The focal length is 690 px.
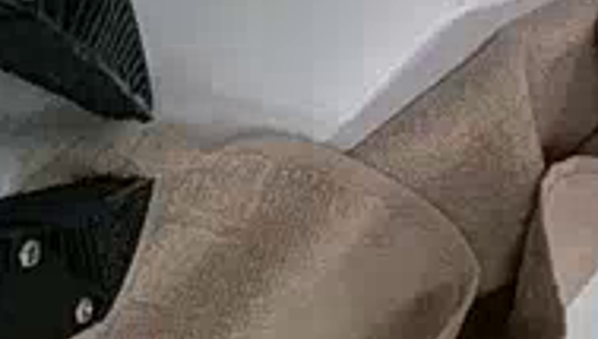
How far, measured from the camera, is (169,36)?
0.735 ft

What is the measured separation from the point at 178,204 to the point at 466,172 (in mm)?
119

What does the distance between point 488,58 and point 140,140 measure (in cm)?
14.4

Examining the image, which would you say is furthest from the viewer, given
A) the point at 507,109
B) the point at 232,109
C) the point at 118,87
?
the point at 507,109

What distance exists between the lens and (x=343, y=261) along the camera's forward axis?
0.273 m

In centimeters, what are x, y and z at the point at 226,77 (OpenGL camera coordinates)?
(-2.4, 3.1, -23.7)

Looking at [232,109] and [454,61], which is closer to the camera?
[232,109]

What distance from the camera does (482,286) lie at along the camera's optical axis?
1.007 ft

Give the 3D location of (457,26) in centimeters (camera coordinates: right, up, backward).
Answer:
(6.6, 5.9, -27.8)

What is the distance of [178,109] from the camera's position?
23.4cm

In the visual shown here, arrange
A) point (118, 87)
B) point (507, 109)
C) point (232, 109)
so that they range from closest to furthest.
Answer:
point (118, 87), point (232, 109), point (507, 109)

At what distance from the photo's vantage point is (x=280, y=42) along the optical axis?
24.3cm

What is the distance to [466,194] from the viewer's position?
0.946 feet

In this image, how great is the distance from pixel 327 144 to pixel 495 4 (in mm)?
96

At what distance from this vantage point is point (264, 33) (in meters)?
0.238

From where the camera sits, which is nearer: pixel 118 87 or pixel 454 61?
pixel 118 87

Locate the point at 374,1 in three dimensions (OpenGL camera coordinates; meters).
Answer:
(0.029, 0.064, -0.256)

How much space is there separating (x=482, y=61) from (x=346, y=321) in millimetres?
121

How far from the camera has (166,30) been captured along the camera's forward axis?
22.3cm

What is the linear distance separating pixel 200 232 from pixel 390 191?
75 millimetres

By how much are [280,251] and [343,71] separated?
2.80 inches

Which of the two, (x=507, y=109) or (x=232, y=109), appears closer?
(x=232, y=109)

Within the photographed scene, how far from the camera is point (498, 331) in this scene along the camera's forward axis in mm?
315
